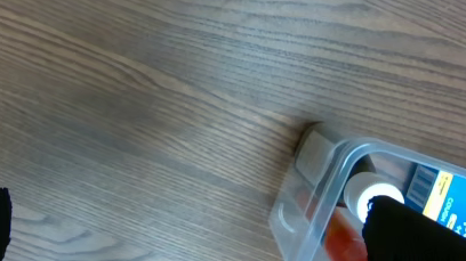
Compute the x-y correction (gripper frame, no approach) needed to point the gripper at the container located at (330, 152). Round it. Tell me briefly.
Move the gripper 4 inches right and 4 inches down.

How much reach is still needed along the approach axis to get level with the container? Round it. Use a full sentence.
Only counting the approach direction, the container is forward of the fingertip plane by 6 inches.

